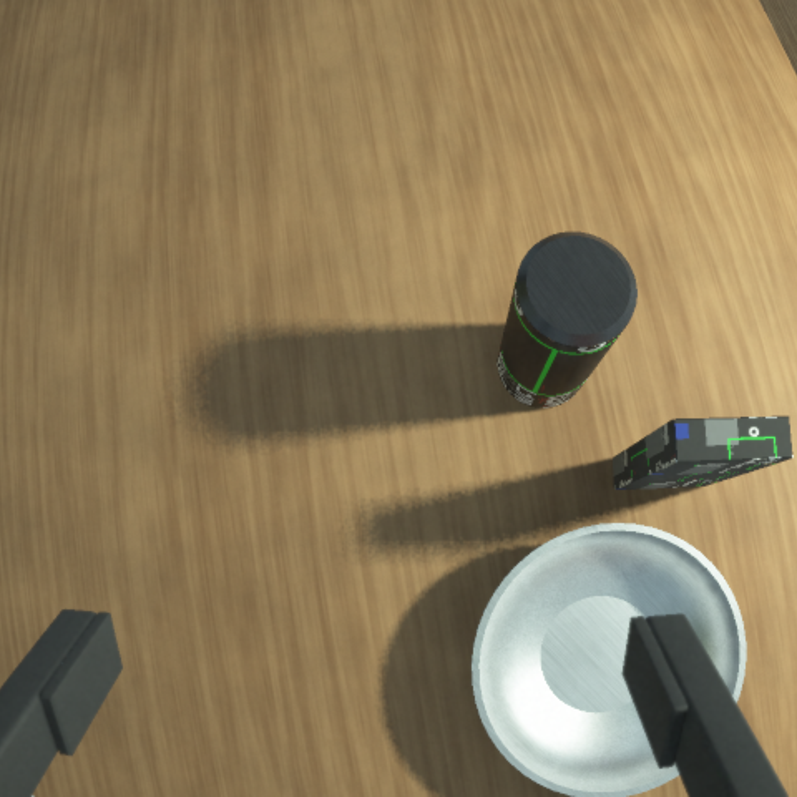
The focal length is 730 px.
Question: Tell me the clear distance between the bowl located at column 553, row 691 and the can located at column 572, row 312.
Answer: ~7.2 centimetres

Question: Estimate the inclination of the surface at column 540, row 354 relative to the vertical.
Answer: ~0°

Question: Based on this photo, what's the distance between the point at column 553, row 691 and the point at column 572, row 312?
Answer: ~22.1 centimetres

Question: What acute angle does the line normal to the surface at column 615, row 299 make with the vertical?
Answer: ~0°

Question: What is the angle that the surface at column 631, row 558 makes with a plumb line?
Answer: ~53°

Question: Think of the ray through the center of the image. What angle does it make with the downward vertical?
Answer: ~13°

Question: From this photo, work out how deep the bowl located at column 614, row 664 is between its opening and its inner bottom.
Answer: ~4.0 centimetres

